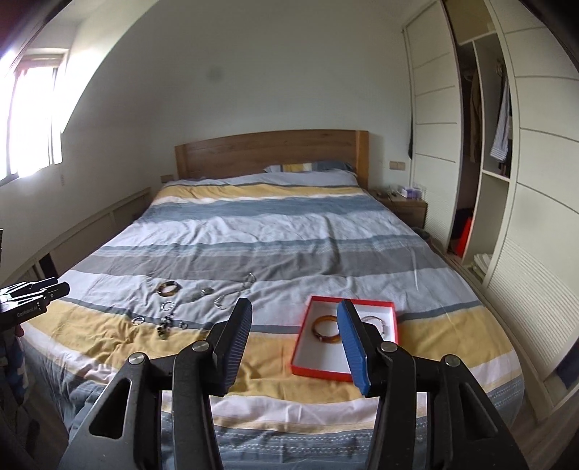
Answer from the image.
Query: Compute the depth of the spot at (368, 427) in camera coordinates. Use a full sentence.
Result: The camera is separated from the spot at (368, 427) by 10.2 inches.
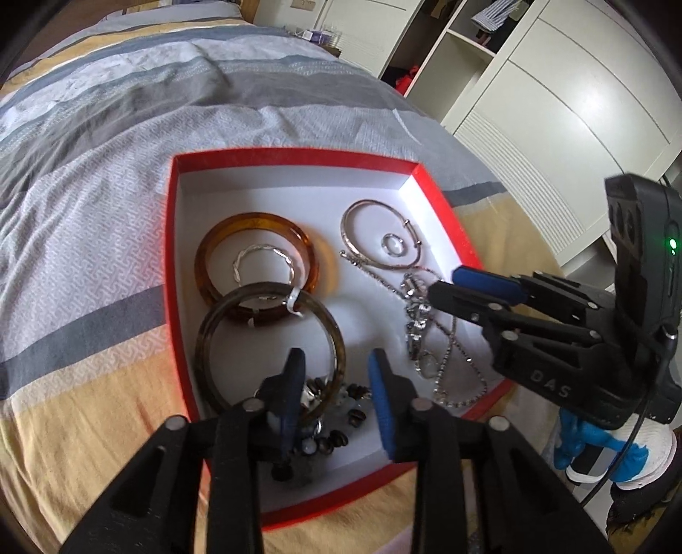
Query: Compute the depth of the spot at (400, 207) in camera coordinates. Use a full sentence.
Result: The camera is separated from the spot at (400, 207) by 9.1 inches.
